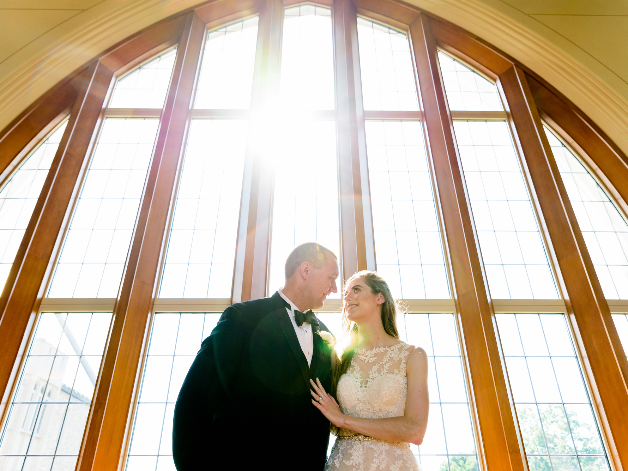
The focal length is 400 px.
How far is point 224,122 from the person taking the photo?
211 inches

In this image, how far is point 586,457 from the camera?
3.50 meters

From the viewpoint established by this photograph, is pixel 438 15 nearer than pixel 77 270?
No

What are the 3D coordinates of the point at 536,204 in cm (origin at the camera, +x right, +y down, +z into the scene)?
(262, -37, 466)

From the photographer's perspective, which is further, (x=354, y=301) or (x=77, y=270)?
(x=77, y=270)

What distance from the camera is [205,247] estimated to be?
4506 millimetres

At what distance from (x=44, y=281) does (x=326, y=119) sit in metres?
3.81

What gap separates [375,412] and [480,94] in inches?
200

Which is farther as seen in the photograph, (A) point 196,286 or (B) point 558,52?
(B) point 558,52

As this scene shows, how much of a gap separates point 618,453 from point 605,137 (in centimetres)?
365

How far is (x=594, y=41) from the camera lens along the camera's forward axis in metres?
5.11

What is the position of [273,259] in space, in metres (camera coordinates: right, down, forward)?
(-0.44, 0.27, 4.33)

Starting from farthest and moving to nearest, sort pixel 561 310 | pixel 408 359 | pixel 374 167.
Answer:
pixel 374 167 > pixel 561 310 > pixel 408 359

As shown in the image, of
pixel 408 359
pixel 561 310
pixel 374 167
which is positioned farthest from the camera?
pixel 374 167

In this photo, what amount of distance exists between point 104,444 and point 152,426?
0.39m

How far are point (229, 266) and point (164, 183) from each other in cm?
126

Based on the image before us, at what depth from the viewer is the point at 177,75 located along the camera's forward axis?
17.4 ft

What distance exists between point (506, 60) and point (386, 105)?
1763 millimetres

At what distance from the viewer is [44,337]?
4.02m

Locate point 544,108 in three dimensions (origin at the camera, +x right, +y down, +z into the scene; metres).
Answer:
(3.11, -1.71, 5.33)

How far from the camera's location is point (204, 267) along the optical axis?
14.4 ft

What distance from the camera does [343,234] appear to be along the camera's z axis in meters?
4.35

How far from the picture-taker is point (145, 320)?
397cm
